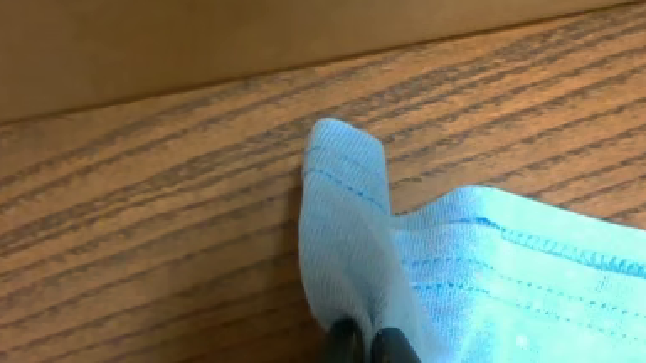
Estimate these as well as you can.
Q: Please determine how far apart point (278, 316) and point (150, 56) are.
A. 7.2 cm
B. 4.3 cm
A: A
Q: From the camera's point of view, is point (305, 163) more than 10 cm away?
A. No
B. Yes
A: B
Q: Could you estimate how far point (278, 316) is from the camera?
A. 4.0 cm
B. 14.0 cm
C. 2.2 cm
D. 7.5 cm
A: B
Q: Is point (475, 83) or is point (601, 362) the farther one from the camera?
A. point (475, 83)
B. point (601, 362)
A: A
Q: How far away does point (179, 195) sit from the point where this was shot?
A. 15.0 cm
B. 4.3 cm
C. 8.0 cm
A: A
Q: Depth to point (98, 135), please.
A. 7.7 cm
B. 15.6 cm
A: B
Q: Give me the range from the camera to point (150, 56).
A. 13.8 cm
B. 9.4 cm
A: A
